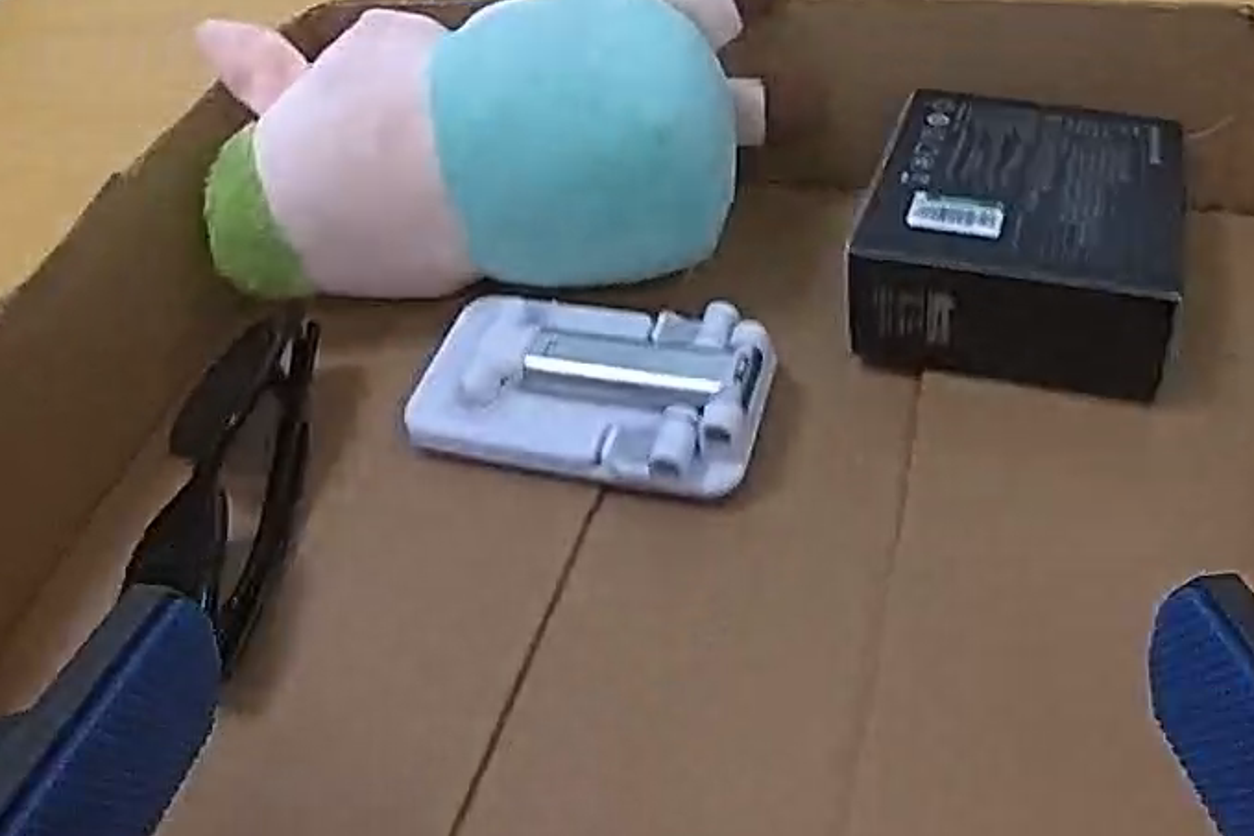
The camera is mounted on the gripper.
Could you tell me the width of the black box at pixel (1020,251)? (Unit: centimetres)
9.9 centimetres
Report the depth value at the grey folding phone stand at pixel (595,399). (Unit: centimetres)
32.9 centimetres
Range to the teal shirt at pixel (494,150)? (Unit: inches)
13.6 inches
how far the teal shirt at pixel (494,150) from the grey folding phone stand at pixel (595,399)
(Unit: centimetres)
8.3 centimetres
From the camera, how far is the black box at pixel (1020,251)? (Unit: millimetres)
315 millimetres
